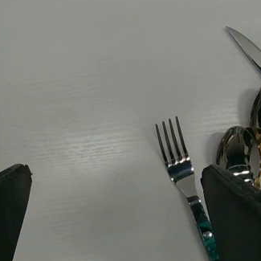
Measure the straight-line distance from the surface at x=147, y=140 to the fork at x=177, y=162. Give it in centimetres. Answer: 3.4 cm
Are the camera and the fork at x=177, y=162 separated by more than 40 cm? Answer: Nope
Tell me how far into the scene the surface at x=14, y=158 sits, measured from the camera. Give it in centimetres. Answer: 28.9 cm
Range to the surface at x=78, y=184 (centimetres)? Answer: 28.9 cm
